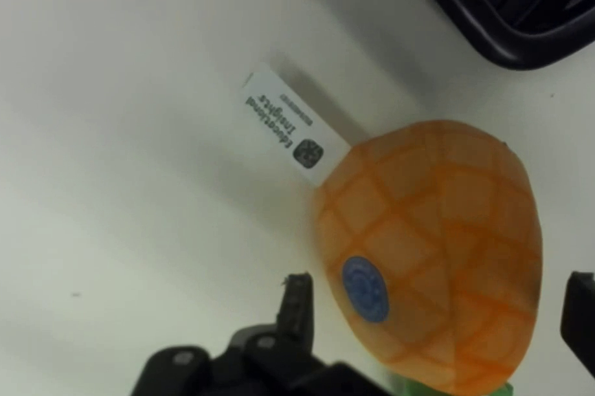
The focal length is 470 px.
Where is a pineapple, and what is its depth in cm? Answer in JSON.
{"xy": [439, 240], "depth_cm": 13.8}
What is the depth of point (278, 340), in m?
0.117
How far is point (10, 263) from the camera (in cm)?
17.9
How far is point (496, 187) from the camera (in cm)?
14.6
